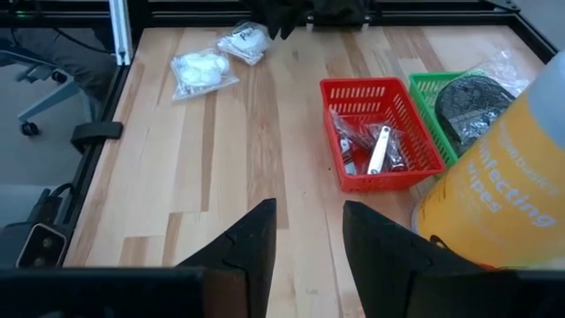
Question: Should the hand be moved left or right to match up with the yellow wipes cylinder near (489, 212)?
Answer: right

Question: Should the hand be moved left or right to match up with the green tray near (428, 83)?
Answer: right

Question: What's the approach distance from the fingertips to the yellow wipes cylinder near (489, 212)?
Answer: 89mm

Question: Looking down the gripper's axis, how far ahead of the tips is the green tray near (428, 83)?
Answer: 315mm

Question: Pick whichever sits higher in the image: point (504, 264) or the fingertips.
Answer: the fingertips

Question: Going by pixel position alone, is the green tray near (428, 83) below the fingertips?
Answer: no

